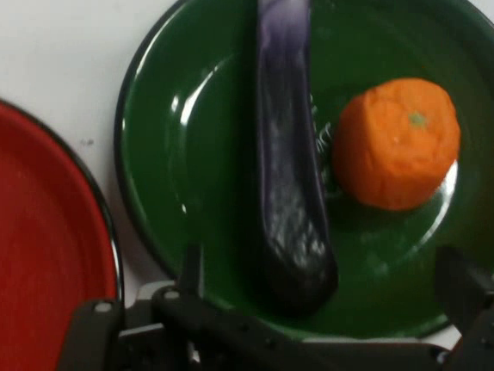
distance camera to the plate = 11.9 inches
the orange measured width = 2.5 inches
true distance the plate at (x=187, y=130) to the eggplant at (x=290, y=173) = 2.9 inches
